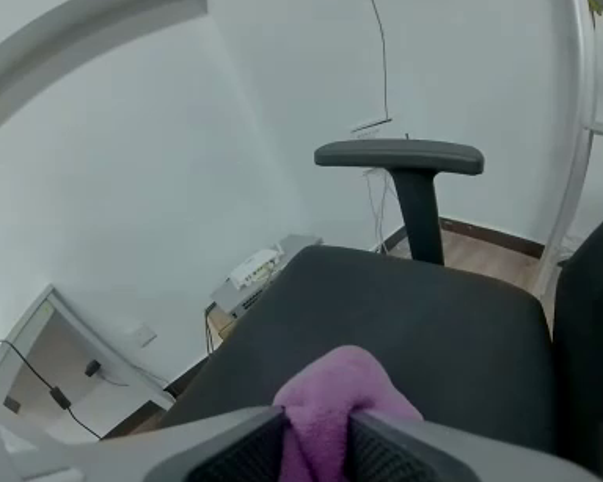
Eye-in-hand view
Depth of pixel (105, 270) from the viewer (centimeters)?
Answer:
72.0 cm
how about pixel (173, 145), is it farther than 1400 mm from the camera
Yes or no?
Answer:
no
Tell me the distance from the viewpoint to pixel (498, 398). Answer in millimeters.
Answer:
163 mm
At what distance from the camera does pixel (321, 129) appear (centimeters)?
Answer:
96.9 cm
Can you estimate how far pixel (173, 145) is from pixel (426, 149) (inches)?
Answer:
31.5 in
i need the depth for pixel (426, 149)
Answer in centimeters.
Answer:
28.6 cm
